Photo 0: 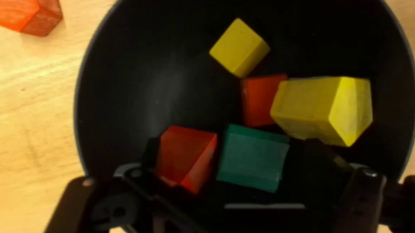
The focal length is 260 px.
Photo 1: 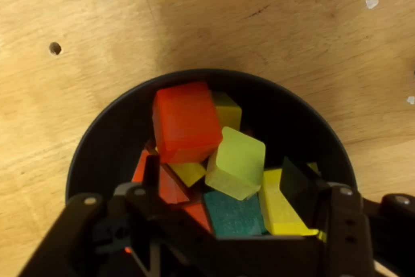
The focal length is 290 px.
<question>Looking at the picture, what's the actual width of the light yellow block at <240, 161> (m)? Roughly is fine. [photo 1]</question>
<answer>The real width of the light yellow block at <240, 161> is roughly 0.03 metres.</answer>
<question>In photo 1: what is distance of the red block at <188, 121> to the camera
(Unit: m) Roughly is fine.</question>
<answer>Seen from the camera, the red block at <188, 121> lies at a depth of 0.17 metres.</answer>
